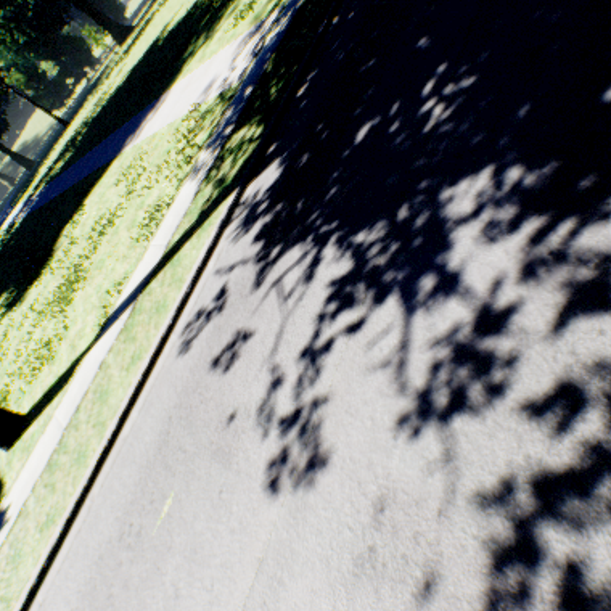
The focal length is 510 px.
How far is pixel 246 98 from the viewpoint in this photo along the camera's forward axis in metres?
11.8

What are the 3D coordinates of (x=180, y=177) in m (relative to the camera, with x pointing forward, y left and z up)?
(13.06, 3.25, 3.37)

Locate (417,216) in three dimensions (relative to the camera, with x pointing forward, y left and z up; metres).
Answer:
(5.44, -1.20, 0.98)

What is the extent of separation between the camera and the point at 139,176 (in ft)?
55.2

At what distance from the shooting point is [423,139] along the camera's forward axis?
5966mm

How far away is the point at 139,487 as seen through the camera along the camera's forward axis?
7.21m

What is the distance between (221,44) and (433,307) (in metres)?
16.9

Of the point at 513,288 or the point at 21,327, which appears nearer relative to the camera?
the point at 513,288

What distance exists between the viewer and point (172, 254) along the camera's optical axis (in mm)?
10310

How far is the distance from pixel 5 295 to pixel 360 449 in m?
27.1

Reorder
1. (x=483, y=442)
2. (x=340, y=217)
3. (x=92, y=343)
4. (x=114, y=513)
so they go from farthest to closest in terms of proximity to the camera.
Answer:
1. (x=92, y=343)
2. (x=114, y=513)
3. (x=340, y=217)
4. (x=483, y=442)

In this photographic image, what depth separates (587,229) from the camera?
3.90 meters

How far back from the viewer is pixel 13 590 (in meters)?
8.35

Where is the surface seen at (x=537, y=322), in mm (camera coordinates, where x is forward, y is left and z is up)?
(3897, -1736, -105)

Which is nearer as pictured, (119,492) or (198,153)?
(119,492)

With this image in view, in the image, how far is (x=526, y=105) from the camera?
4.94 m

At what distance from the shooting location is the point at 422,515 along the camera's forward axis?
3962 millimetres

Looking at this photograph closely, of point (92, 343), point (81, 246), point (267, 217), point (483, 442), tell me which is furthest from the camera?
point (81, 246)

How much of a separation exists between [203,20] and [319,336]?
2423 cm

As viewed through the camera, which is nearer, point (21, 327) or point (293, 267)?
point (293, 267)

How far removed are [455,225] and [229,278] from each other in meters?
4.19

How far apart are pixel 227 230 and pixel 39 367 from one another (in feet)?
26.0

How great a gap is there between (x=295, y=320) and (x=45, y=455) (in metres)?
6.69
